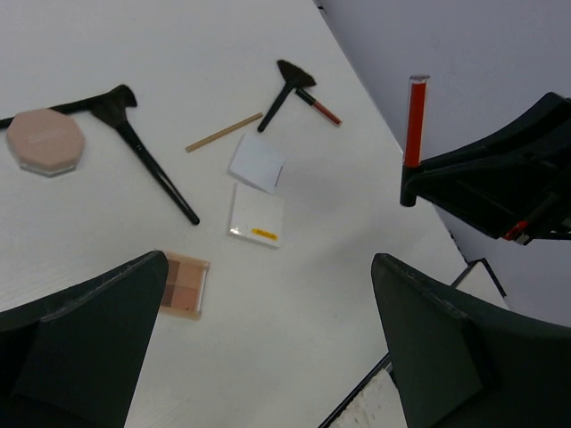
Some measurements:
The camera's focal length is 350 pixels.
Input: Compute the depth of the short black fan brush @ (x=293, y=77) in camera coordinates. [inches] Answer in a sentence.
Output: The short black fan brush @ (x=293, y=77) has a depth from the camera of 24.4 in.
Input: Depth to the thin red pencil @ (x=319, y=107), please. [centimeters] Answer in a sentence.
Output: The range from the camera to the thin red pencil @ (x=319, y=107) is 63.1 cm.
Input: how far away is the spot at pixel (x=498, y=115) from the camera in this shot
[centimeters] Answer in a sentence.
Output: Along the camera's viewing axis, the spot at pixel (x=498, y=115) is 64.4 cm out.
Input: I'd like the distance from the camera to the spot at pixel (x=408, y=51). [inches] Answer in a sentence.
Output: From the viewpoint of this photo, the spot at pixel (x=408, y=51) is 28.4 in away.
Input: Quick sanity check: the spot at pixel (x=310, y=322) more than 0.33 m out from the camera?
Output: yep
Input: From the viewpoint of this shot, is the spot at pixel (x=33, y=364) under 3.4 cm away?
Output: nope
